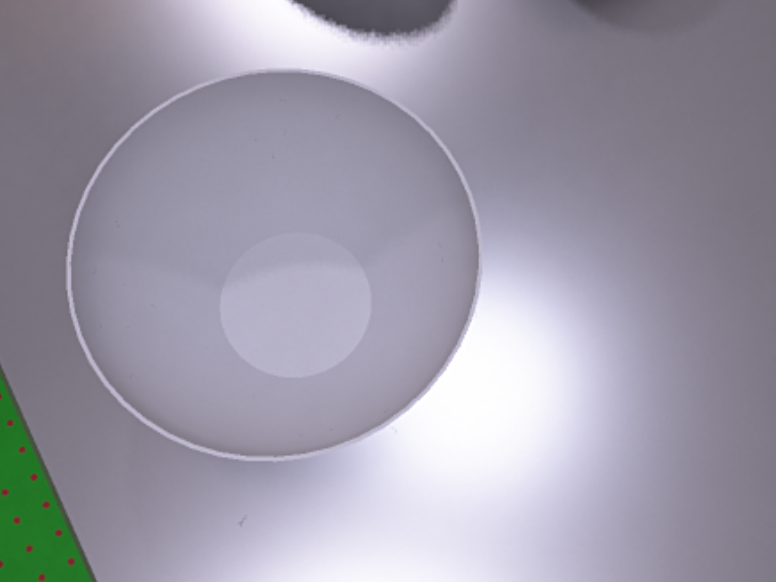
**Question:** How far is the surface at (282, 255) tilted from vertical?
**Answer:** Around 90°

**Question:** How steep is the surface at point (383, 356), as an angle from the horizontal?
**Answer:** Around 47°

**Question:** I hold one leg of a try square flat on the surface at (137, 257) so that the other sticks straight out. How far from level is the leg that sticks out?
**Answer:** Around 35°

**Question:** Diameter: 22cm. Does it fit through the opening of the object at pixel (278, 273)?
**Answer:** No

